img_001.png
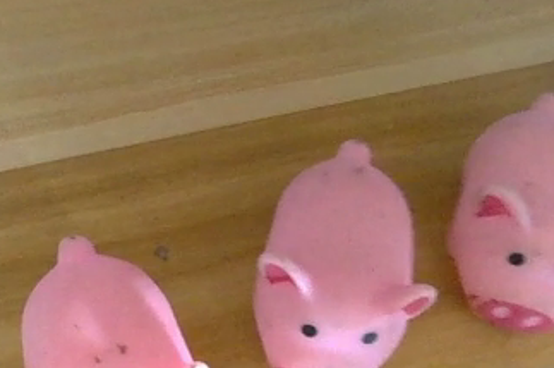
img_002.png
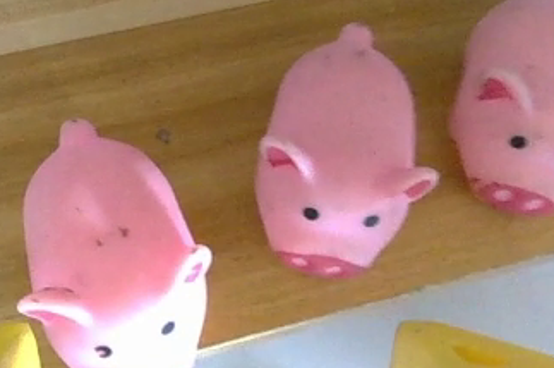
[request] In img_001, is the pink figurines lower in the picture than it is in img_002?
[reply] Yes
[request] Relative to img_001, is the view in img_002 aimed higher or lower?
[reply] Lower
